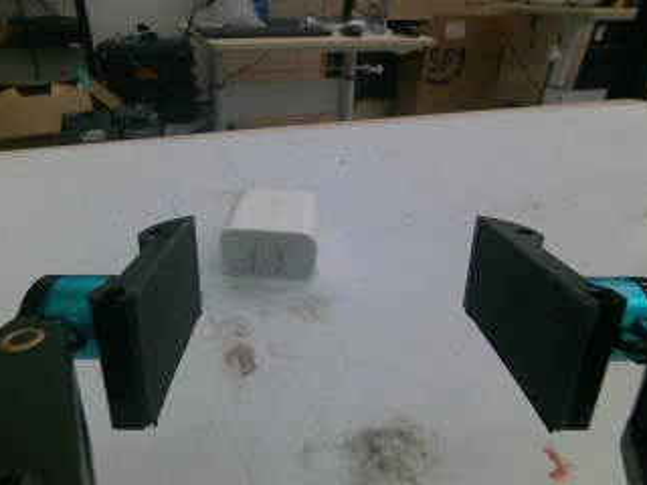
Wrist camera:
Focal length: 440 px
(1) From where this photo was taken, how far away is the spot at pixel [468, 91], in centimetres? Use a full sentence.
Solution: In camera coordinates, the spot at pixel [468, 91] has a depth of 266.9 centimetres.
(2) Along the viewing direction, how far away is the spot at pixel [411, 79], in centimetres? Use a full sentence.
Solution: The spot at pixel [411, 79] is at a depth of 262.4 centimetres.
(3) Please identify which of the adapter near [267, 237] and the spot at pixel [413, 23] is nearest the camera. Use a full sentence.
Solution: Weighing the adapter near [267, 237] against the spot at pixel [413, 23] for camera distance, the nearer is the adapter near [267, 237].
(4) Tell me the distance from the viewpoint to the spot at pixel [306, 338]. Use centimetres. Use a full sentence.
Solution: In this image, the depth of the spot at pixel [306, 338] is roughly 18.7 centimetres.
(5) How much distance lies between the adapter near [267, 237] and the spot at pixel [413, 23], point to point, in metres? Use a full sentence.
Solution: The spot at pixel [413, 23] lies at a distance from the adapter near [267, 237] of about 2.663 metres.
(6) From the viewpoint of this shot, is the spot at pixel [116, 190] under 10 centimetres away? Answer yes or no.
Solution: No
